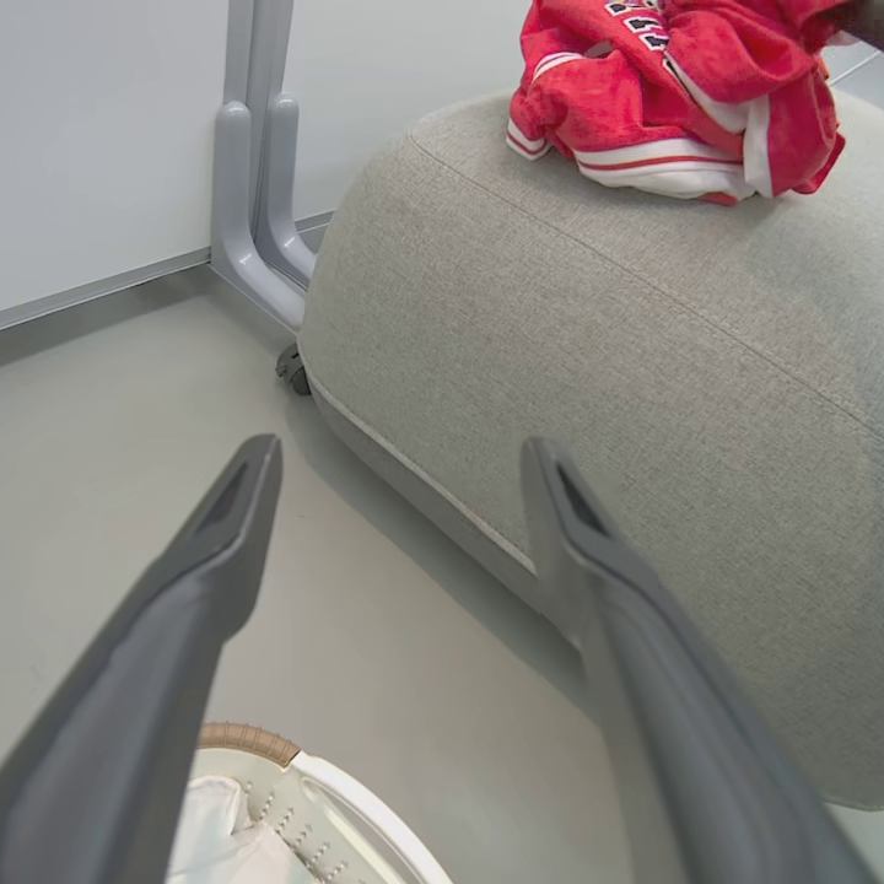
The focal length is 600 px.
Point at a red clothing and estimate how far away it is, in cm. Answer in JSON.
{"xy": [666, 97], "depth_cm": 34.4}
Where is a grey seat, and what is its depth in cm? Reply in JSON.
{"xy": [701, 431], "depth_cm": 33.3}
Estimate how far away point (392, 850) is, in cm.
26.7
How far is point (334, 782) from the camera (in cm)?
27.7
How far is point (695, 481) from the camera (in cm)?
34.1
